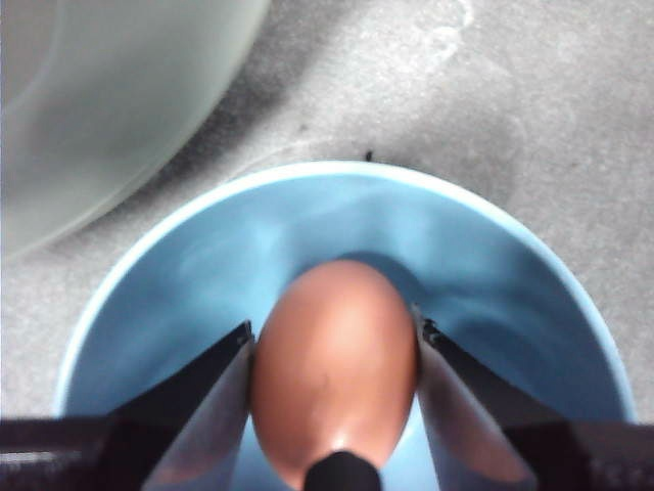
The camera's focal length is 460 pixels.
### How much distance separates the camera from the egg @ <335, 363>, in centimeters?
That's 10.2 cm.

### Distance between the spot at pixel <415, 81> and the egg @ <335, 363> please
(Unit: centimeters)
I get 9.9 cm.

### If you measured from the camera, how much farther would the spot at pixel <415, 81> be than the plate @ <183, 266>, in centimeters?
Close to 4.2 cm.

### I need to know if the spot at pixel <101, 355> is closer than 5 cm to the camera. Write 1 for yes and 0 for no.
0

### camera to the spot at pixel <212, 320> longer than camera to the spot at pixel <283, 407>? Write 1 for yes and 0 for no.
1

